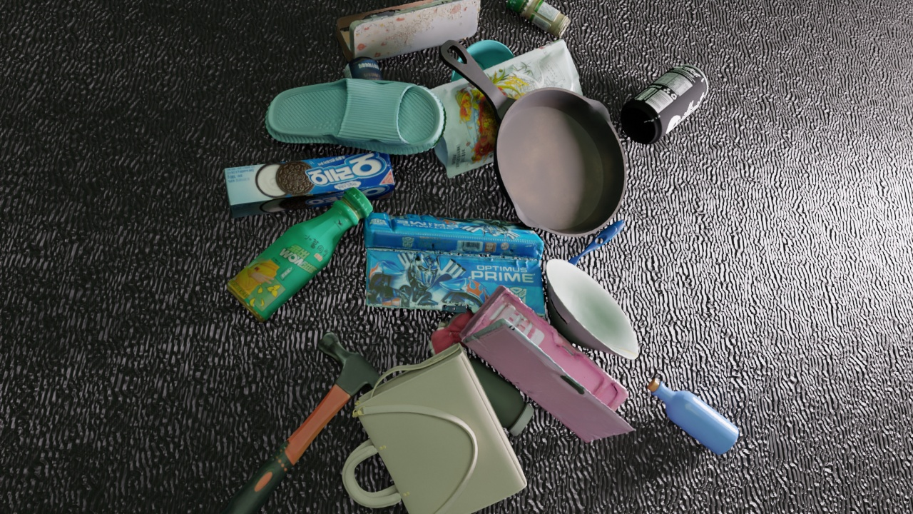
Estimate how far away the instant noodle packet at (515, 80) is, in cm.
101.1
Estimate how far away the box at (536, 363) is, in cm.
82.0
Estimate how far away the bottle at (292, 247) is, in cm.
85.4
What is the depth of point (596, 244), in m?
0.989
